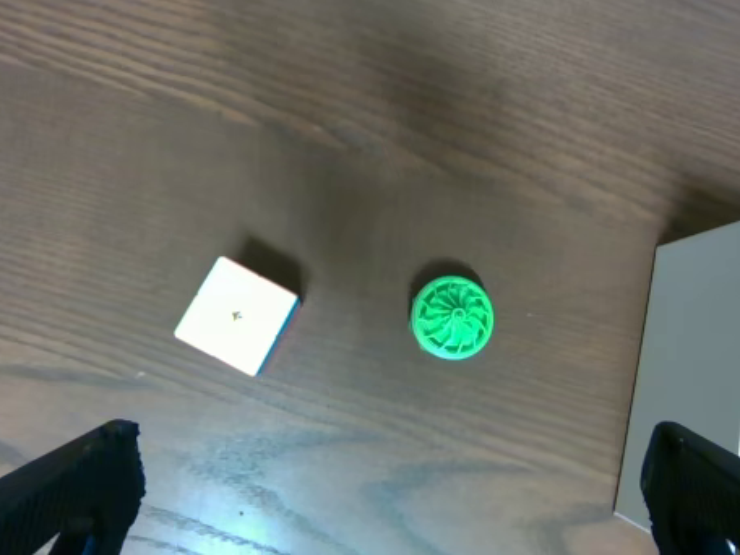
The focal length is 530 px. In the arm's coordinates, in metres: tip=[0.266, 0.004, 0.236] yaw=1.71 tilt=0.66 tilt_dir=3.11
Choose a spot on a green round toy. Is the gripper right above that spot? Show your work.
Green round toy: pixel (451, 312)
Spot straight below the gripper: (330, 388)
Error right in the picture ≈ 0.072 m
Error up in the picture ≈ 0.048 m
Picture right, in the arm's axes = (cos(yaw), sin(yaw)) = (cos(1.71), sin(1.71)) = (-0.139, 0.990)
Picture up, in the arm's axes = (-sin(yaw), cos(yaw)) = (-0.990, -0.139)
Move = error right * picture right + error up * picture up = 0.072 * (-0.139, 0.990) + 0.048 * (-0.990, -0.139) = (-0.058, 0.065) m
Target = tip + move = (0.266, 0.004) + (-0.058, 0.065) = (0.208, 0.069) m
Distance to move = sqrt((-0.058)^2 + 0.065^2) = 0.087 m
Lined up (within 0.02 m)? 0.087 >= 0.02, so no
